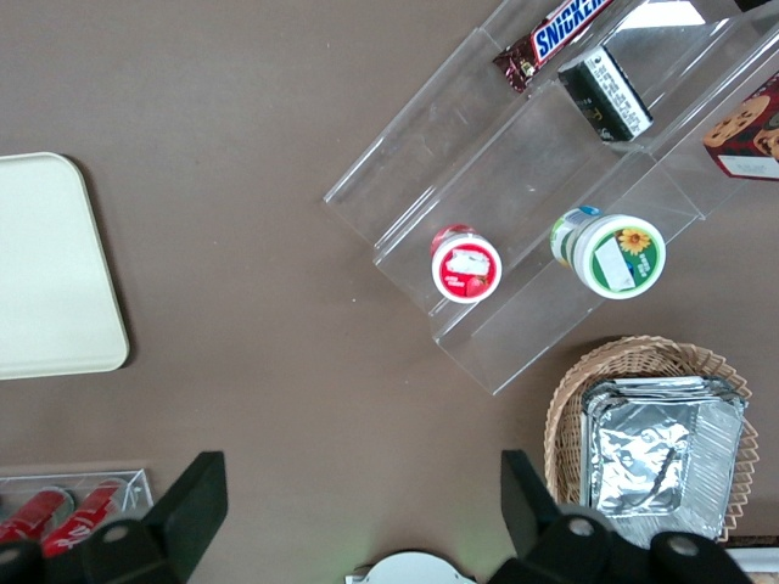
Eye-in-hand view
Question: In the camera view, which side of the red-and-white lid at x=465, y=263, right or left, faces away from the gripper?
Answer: Right.

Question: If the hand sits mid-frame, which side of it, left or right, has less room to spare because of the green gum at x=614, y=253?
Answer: Right.

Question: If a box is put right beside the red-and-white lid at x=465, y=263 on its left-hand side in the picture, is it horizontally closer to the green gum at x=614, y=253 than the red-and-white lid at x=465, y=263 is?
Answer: No.

